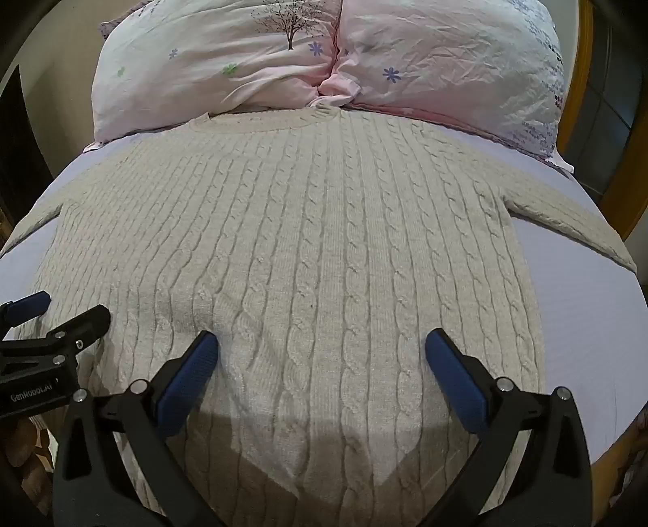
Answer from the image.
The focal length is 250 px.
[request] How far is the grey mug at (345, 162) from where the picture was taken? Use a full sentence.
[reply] I'd need a view that shows the grey mug, and this one doesn't.
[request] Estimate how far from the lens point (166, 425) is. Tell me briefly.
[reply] The photo places point (166, 425) at a depth of 57 millimeters.
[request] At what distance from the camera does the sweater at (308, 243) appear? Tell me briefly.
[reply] The depth at the sweater at (308, 243) is 152 millimeters.
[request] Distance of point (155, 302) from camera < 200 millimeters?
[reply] Yes
